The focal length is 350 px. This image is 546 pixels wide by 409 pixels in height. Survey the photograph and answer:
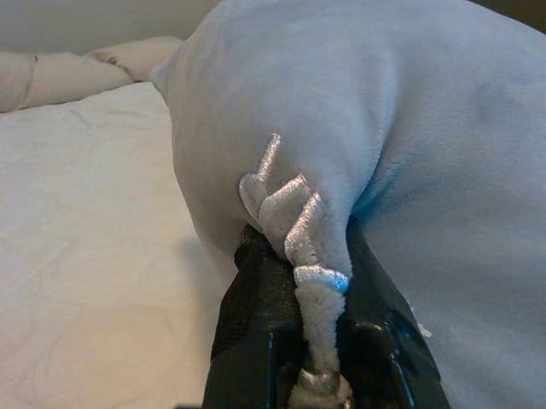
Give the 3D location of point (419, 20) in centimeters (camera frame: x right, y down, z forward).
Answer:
(5.0, -6.5, 12.0)

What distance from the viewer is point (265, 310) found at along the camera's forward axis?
5.9 centimetres

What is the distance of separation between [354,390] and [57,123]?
0.973 meters

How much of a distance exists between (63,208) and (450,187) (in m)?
0.575

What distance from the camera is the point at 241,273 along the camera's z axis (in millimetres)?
69

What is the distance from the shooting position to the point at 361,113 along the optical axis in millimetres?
88

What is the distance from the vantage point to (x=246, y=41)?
128 millimetres

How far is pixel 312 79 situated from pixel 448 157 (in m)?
0.044

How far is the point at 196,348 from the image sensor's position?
12.78 inches

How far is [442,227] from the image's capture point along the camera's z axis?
9.6 centimetres

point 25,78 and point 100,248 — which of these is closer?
point 100,248

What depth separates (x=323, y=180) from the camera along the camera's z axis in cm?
6.9

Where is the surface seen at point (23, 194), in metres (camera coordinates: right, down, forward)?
(-0.420, -0.019, 0.569)

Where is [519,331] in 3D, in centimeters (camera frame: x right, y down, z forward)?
(5.9, 3.0, 8.4)

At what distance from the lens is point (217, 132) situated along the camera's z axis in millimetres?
99

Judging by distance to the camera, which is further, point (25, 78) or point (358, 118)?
point (25, 78)

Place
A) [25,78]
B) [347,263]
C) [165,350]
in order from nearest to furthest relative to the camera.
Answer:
[347,263]
[165,350]
[25,78]

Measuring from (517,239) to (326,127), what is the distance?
0.059 metres

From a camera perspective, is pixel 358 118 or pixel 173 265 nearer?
pixel 358 118

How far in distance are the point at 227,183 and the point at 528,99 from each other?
0.094 meters

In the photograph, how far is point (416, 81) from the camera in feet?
0.334

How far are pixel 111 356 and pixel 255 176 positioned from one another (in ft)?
1.046

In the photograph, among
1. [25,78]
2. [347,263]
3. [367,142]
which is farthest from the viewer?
[25,78]
